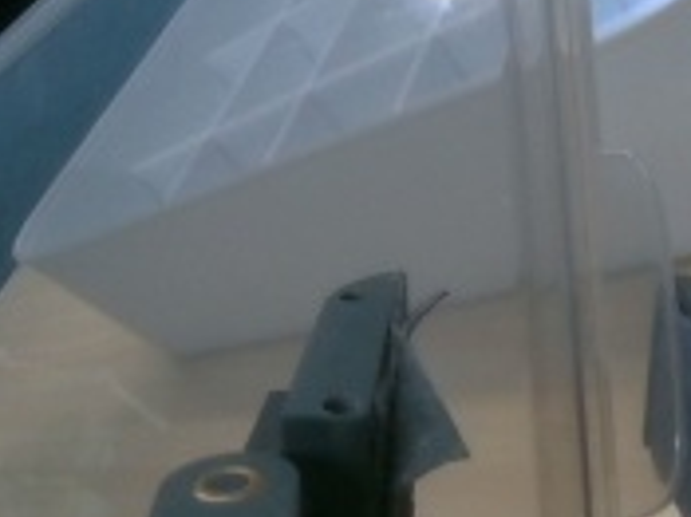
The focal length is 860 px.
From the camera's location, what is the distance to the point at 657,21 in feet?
0.557

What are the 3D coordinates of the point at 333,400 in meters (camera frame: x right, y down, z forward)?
(-0.001, 0.012, 0.074)

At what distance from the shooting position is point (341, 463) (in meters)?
0.072

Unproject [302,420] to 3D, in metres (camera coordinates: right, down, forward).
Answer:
(-0.003, 0.014, 0.072)

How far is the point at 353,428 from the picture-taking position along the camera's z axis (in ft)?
0.234

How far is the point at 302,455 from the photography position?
73mm

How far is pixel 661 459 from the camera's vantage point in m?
0.085

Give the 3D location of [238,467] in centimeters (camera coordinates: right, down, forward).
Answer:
(-0.9, 1.7, 7.1)

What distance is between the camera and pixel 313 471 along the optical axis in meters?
0.073

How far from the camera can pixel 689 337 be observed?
83mm

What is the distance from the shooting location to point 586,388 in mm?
83

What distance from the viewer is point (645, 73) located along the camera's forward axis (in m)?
0.180
